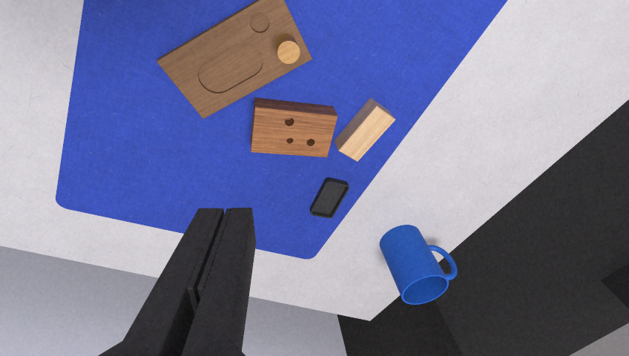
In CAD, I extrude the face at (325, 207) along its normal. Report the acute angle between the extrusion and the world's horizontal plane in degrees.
90 deg
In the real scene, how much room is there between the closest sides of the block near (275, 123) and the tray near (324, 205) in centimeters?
5.4 centimeters
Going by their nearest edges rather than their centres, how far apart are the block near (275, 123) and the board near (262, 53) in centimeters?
1.0 centimeters
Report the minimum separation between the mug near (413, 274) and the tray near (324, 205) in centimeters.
12.1 centimeters
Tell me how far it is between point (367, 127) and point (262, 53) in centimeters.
15.2 centimeters
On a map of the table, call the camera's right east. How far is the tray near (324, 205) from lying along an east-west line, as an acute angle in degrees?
67 deg
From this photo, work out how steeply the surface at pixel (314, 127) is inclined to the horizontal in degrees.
0 deg
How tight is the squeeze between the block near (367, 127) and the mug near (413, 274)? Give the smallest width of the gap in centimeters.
19.1 centimeters
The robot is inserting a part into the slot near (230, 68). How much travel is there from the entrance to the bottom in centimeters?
0.4 centimeters
